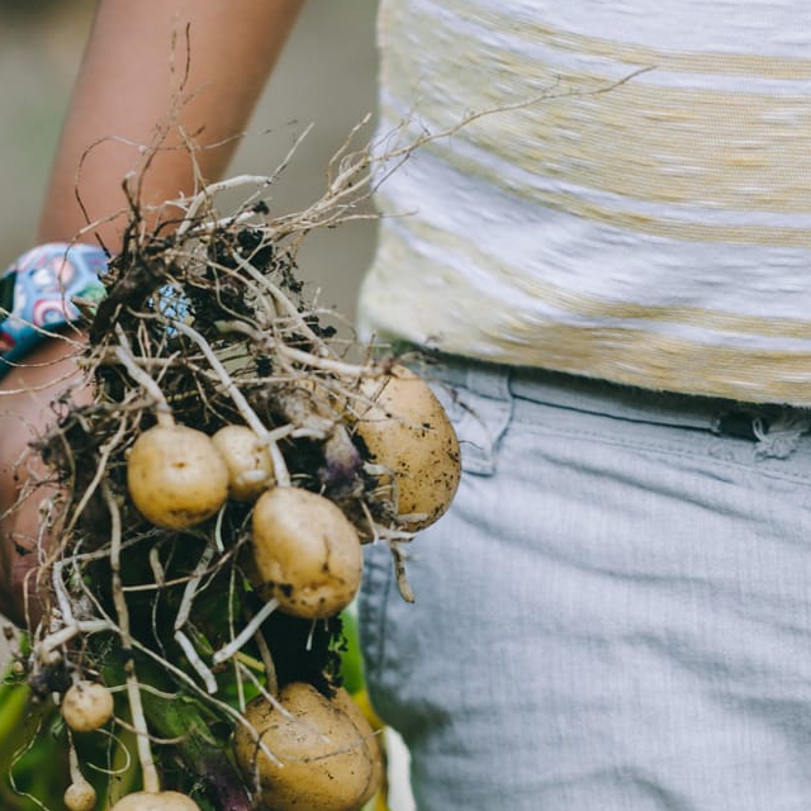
In the real world, how long is the potato seen at (408, 444)?
approximately 47 mm
